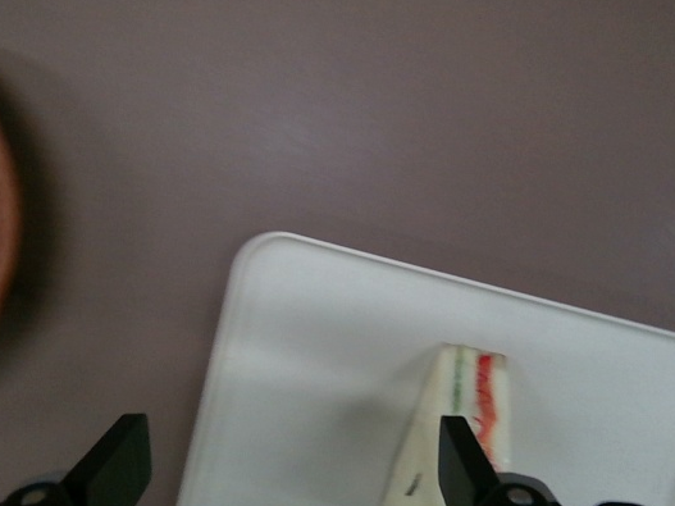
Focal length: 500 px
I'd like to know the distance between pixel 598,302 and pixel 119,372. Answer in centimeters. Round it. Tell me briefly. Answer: They're about 36 centimetres apart.
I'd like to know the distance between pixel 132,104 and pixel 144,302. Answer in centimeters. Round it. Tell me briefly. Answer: They're about 14 centimetres apart.
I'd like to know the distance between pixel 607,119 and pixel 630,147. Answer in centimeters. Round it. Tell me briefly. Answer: They're about 3 centimetres apart.
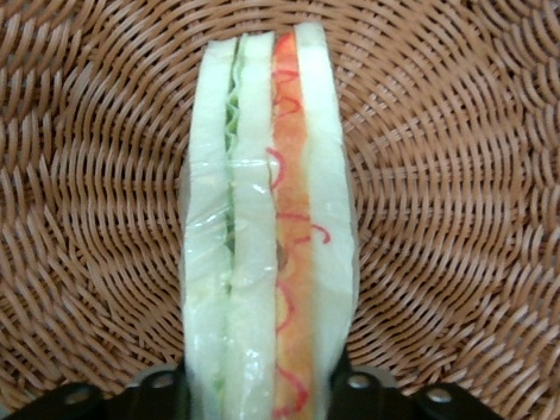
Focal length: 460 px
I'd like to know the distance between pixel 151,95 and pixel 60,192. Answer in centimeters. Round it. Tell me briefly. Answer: They're about 7 centimetres apart.
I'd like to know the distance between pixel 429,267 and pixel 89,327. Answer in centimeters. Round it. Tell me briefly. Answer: They're about 16 centimetres apart.
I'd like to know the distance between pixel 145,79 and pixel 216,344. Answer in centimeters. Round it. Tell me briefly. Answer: They're about 12 centimetres apart.
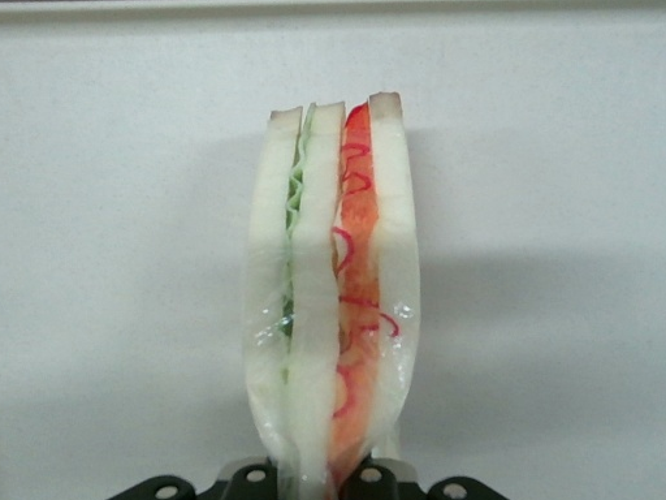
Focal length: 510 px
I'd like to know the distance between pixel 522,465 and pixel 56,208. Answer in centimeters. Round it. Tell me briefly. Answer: They're about 25 centimetres apart.
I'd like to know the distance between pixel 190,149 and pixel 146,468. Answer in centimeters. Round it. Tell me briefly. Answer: They're about 15 centimetres apart.
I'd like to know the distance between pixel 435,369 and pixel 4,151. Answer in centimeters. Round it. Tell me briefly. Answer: They're about 21 centimetres apart.
